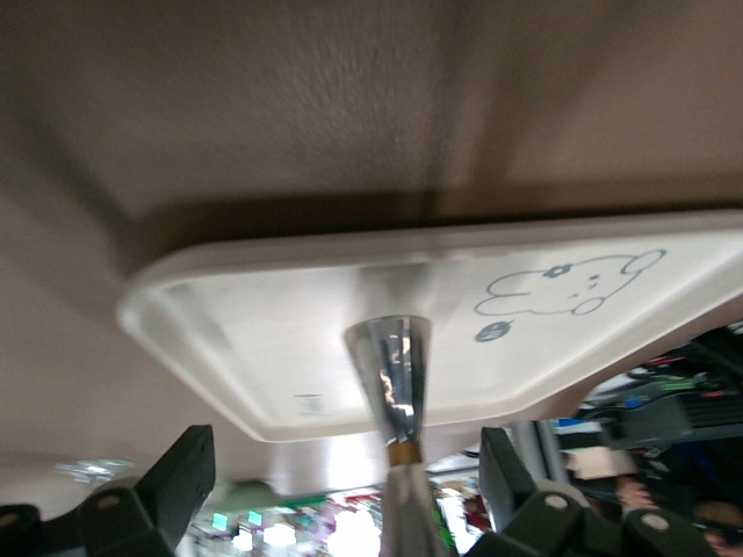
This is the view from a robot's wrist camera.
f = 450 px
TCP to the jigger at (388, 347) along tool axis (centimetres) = 2.6
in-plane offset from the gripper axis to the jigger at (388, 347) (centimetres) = 1.6 to the right / 3.3 up
